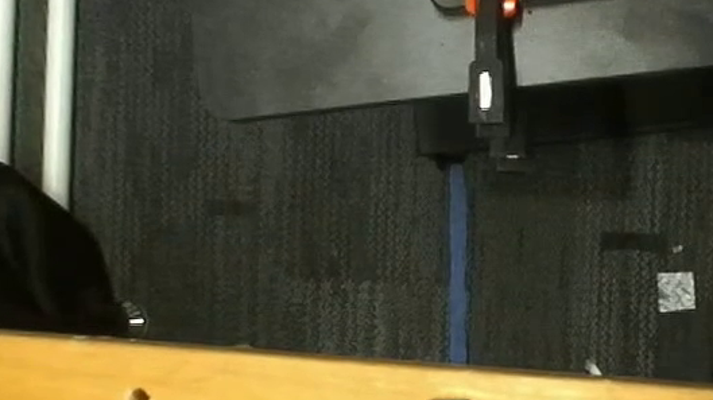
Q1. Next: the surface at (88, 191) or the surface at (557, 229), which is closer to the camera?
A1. surface at (557, 229)

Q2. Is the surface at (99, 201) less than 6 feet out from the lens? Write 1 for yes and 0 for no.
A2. 1

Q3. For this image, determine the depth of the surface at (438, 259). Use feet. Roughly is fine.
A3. 4

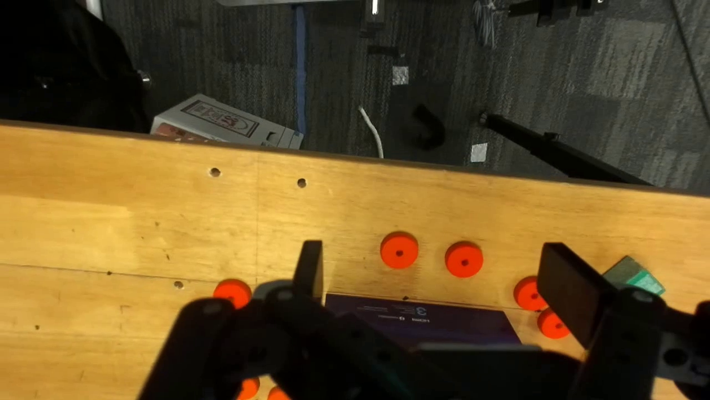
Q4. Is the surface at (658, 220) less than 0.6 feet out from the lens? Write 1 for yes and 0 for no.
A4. 0

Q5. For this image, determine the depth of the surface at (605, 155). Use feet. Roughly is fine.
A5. 4

